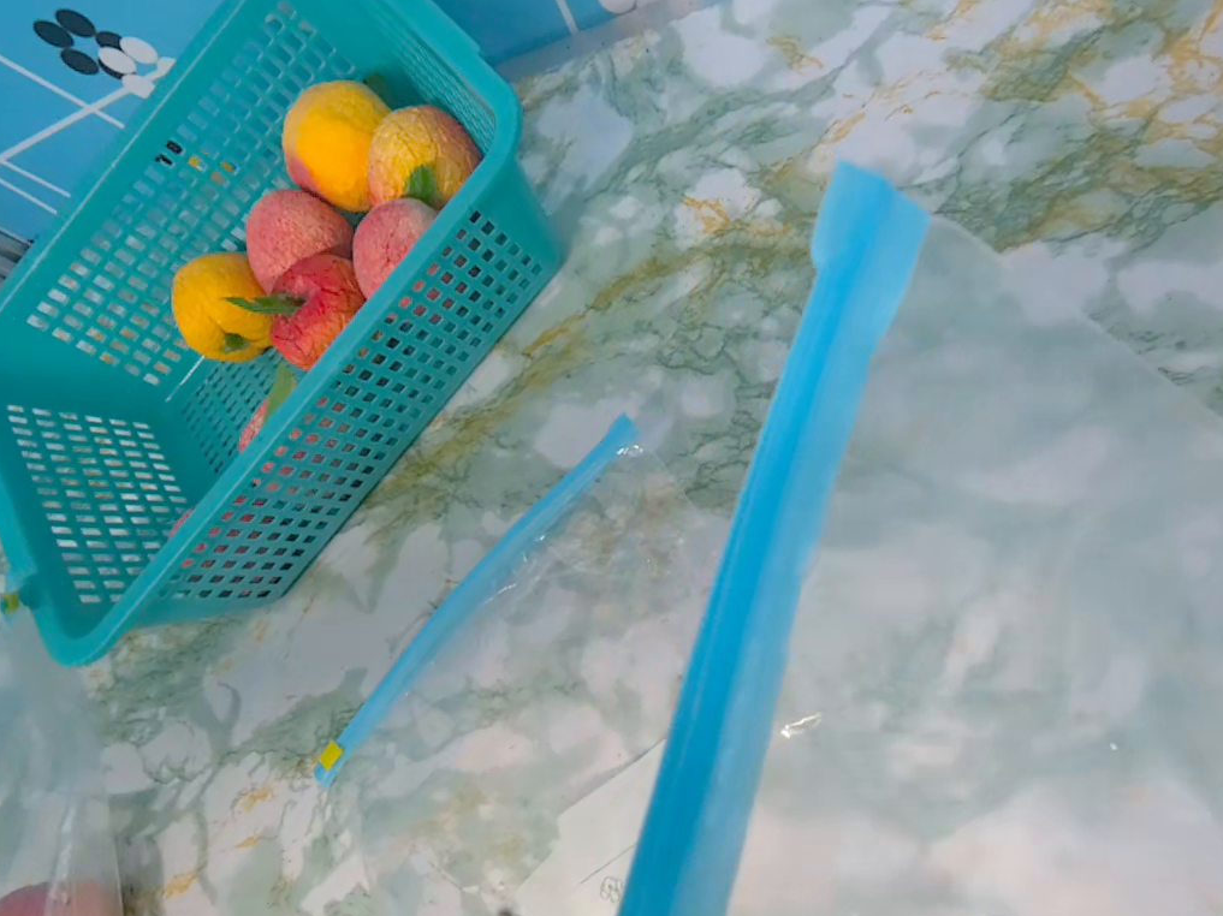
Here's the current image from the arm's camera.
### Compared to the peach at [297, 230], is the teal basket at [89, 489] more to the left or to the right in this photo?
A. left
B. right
A. left

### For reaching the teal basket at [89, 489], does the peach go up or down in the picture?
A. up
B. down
B. down

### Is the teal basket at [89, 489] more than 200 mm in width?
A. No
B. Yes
B. Yes

